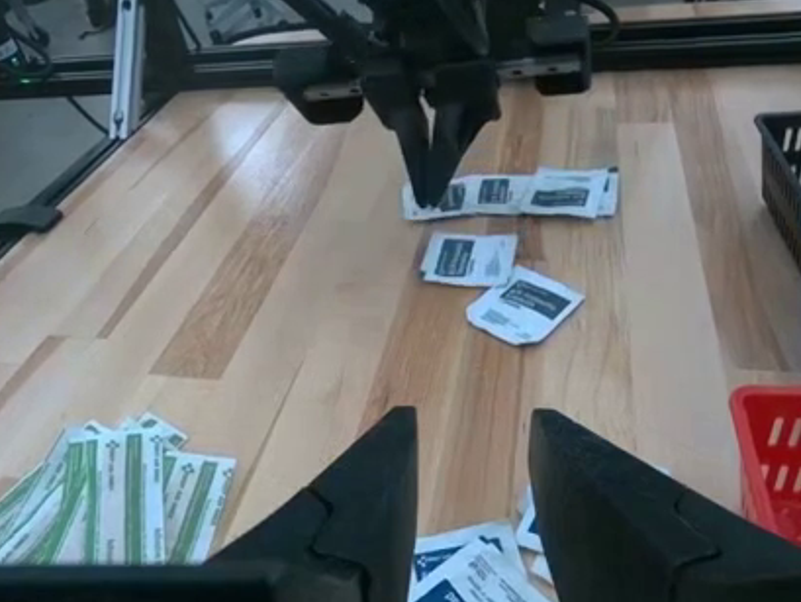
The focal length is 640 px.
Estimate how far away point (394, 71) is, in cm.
35.1
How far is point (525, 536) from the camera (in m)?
0.258
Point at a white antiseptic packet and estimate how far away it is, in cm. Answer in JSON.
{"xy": [467, 261], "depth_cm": 40.0}
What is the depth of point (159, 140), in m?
0.603
